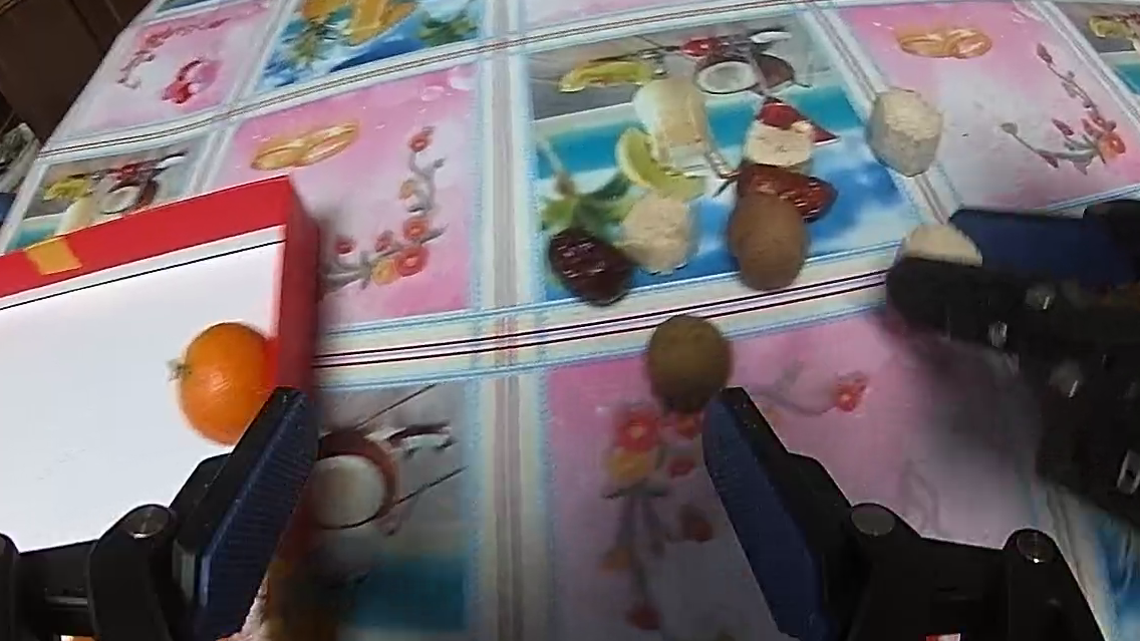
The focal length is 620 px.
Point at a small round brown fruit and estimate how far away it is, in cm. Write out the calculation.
Pixel: (686, 358)
Edges: (655, 395), (717, 328)
Apparent size = √((717 − 655)² + (395 − 328)²) = 91 px
Real size ≈ 2.2 cm
Depth = focal length × real size / apparent size = 620 × 2.2 / 91 = 15.0 cm
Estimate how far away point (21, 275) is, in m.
0.212
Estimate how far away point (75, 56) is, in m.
1.169
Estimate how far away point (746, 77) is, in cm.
22.5
